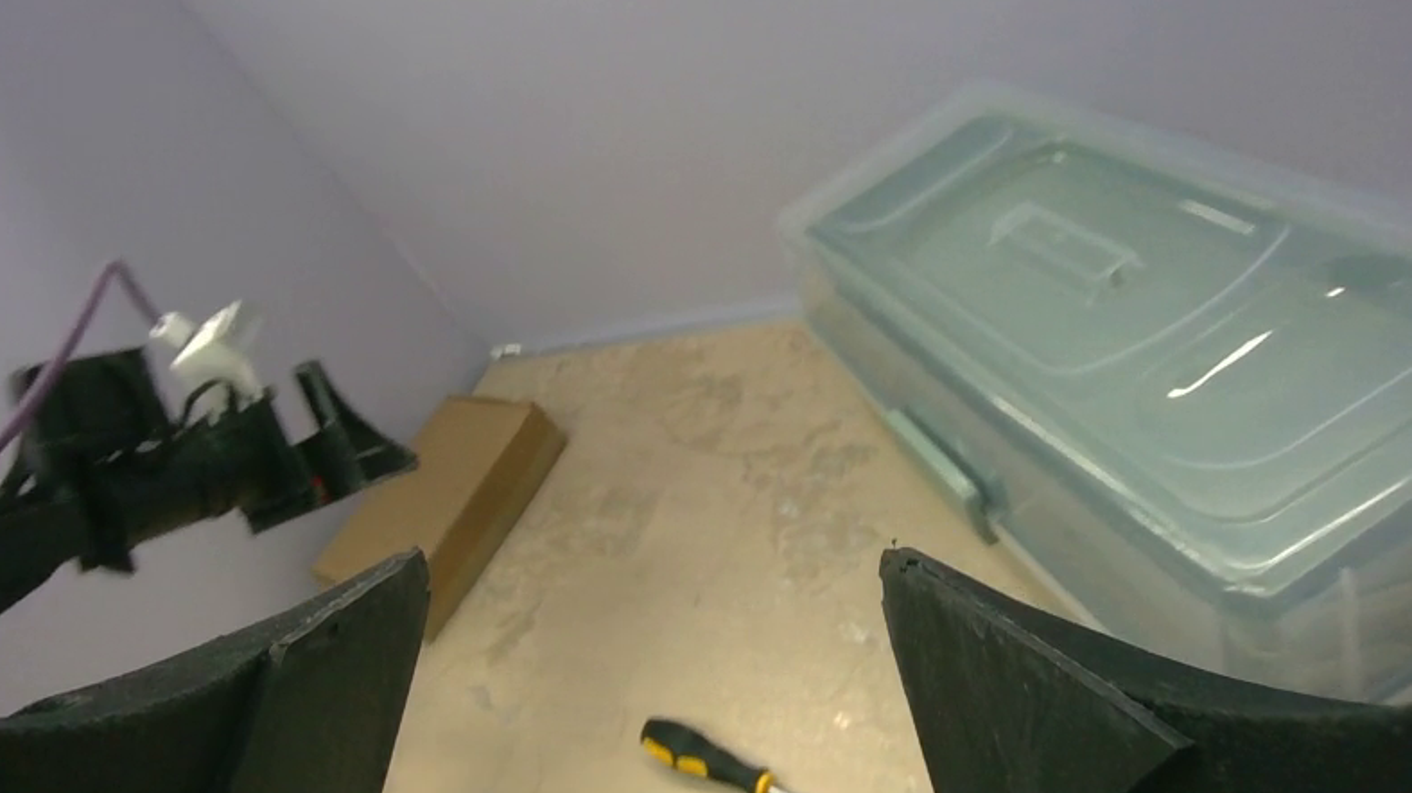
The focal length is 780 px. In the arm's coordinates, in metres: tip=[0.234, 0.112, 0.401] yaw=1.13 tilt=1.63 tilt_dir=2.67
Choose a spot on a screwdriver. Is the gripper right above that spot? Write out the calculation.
Screwdriver: pixel (675, 743)
Where the gripper would land: below the image
Gap right in the image ≈ -0.197 m
Gap up in the image ≈ 0.140 m
Image right, in the arm's axes = (cos(yaw), sin(yaw)) = (cos(1.13), sin(1.13)) = (0.427, 0.904)
Image up, in the arm's axes = (-sin(yaw), cos(yaw)) = (-0.904, 0.427)
Move = gap right × image right + gap up × image up = -0.197 × (0.427, 0.904) + 0.140 × (-0.904, 0.427) = (-0.211, -0.118) m
New position = tip + move = (0.234, 0.112) + (-0.211, -0.118) = (0.023, -0.006) m
Length of the move = √((-0.211)² + (-0.118)²) = 0.242 m
Lined up (within 0.02 m)? 0.242 ≥ 0.02, so no
